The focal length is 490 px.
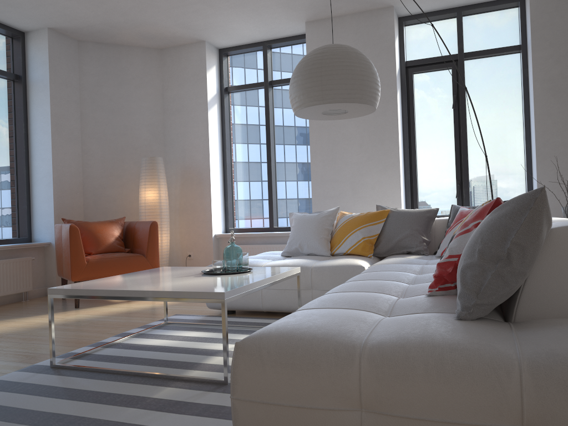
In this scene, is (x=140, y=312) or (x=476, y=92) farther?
(x=476, y=92)

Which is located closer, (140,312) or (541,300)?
(541,300)

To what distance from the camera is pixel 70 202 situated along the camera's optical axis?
18.7ft

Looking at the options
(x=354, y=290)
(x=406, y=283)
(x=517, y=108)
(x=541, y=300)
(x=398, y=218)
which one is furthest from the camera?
(x=517, y=108)

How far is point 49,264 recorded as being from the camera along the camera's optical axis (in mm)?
5508

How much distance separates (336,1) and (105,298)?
156 inches

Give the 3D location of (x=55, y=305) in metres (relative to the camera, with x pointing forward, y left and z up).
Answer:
(4.81, 2.23, -0.91)

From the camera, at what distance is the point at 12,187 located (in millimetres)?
5531

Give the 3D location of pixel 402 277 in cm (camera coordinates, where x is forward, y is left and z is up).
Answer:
(275, -66, -36)

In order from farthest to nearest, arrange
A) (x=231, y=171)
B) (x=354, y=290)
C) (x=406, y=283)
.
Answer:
1. (x=231, y=171)
2. (x=406, y=283)
3. (x=354, y=290)

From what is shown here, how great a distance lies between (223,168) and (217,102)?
2.78ft

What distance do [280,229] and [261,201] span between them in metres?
0.49

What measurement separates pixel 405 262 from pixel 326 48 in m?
1.58

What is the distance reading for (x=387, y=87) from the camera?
530 centimetres

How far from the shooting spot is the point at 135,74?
618cm

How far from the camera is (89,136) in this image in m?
5.95

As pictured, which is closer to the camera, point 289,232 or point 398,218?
point 398,218

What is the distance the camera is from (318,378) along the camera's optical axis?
4.66ft

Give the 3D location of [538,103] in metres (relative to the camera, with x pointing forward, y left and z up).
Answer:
(4.78, -2.47, 1.06)

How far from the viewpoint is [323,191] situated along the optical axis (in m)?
5.56

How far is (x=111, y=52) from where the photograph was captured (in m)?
6.07

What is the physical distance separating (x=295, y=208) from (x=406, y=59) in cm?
219

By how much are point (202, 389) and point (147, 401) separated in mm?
249
